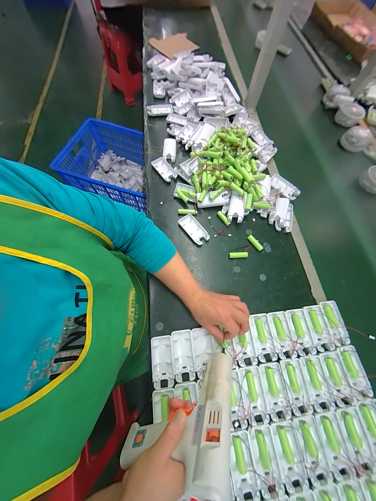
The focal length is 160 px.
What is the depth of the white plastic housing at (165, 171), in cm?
51.9
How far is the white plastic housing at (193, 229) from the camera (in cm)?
45.1
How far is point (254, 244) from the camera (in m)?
0.437
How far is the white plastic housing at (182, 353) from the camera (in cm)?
35.3
